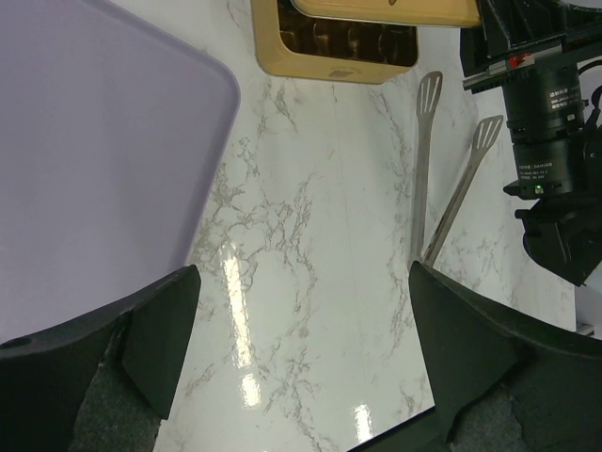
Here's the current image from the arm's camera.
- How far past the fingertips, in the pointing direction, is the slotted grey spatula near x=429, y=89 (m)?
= 0.375
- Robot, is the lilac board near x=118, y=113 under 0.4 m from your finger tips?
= Yep.
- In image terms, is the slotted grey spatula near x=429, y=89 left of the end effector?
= Nope.
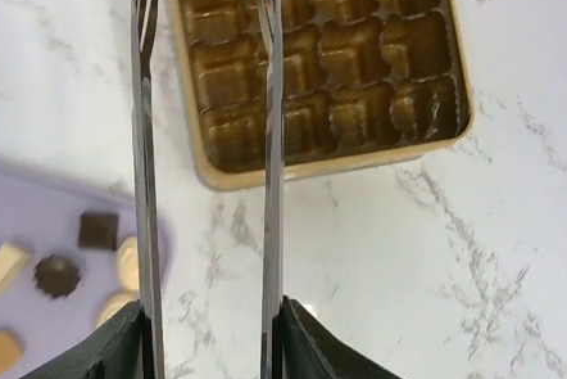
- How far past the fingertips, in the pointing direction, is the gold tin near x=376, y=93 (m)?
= 0.207
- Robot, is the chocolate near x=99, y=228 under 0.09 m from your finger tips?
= Nope.
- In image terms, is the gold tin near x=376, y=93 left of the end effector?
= Nope.
